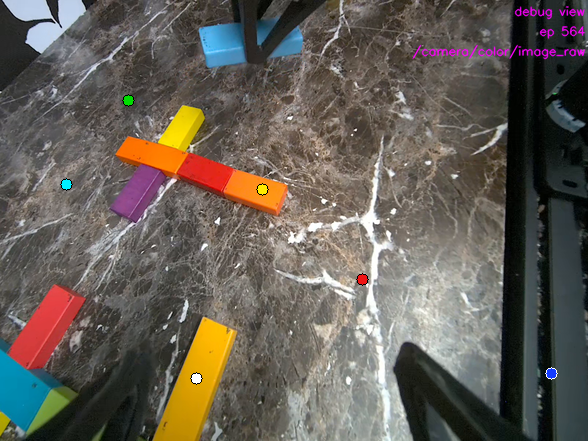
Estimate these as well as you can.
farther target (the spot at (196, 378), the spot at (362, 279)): the spot at (362, 279)
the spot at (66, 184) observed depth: 27 cm
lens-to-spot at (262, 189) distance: 25 cm
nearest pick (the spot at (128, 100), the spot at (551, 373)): the spot at (551, 373)
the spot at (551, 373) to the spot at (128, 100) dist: 51 cm
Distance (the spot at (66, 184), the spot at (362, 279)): 35 cm
